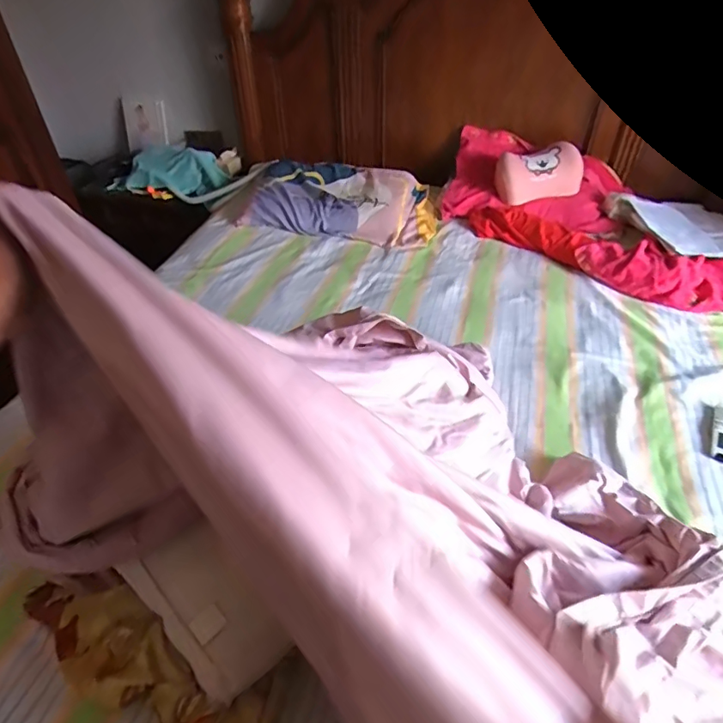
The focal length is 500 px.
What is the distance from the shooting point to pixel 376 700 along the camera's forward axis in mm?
401

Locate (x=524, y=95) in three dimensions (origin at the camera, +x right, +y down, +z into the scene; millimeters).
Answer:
(555, -906, 1720)

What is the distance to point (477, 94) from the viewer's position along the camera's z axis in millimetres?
1786

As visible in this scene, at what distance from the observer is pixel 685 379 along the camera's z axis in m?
1.127

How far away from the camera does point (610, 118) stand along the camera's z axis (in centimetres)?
170.1

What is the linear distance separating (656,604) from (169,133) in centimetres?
238.8

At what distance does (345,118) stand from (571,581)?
1877 mm

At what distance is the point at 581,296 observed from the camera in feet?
4.540

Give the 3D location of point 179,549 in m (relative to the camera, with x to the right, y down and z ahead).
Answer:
(-0.221, 0.228, 0.612)

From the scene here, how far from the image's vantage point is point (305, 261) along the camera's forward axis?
156.1 cm

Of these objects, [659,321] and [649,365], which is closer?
[649,365]

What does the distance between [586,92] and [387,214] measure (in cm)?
77.9

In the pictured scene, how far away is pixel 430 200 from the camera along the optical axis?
1.841 metres

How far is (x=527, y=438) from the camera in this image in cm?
103.2

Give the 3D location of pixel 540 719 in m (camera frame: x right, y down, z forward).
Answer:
(0.114, 0.227, 0.321)

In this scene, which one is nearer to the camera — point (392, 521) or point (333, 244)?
point (392, 521)

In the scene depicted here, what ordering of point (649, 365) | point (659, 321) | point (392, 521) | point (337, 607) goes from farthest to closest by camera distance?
point (659, 321) → point (649, 365) → point (392, 521) → point (337, 607)

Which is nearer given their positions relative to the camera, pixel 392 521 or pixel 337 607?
pixel 337 607

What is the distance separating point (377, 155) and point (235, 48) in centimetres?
65.8

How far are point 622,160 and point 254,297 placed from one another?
137.8 cm

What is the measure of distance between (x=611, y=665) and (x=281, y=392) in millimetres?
357

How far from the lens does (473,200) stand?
1753mm

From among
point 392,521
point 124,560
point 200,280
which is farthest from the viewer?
point 200,280
